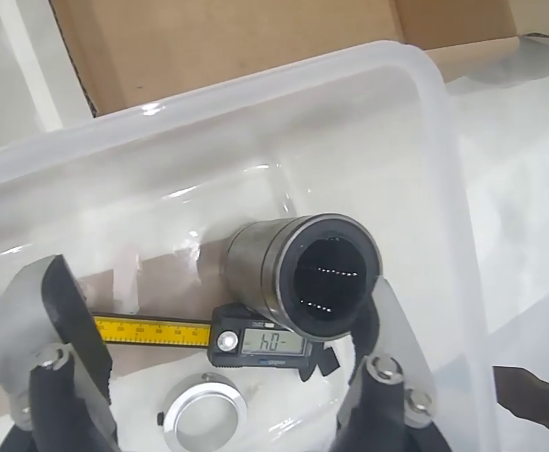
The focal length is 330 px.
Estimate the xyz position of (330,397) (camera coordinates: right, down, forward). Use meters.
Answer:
(0.040, 0.117, 0.218)

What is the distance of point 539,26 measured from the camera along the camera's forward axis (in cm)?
19.7

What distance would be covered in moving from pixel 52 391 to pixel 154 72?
16.3 cm

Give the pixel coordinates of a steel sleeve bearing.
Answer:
(298, 273)

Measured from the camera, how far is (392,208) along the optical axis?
0.787 ft

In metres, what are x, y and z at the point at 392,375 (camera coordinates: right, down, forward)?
(0.031, 0.039, 0.086)

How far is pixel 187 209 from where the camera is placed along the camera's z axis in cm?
17.8

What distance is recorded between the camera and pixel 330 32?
21.8 centimetres

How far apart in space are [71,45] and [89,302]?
5.16 inches

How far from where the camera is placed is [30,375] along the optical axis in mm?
69

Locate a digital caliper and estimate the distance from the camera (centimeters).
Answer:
[160, 332], 16.1 centimeters

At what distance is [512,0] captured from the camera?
18.9cm

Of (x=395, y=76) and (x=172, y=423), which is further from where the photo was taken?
(x=172, y=423)

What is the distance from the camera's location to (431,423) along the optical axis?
8.3 cm

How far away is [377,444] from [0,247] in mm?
174

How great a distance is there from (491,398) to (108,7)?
258 mm

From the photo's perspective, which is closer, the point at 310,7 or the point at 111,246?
the point at 111,246

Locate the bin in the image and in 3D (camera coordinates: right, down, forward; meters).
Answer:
[441,120], at (0.056, -0.036, 0.123)

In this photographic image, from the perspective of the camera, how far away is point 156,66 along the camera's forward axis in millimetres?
174

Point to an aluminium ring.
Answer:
[202,413]

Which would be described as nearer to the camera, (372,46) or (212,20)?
(372,46)
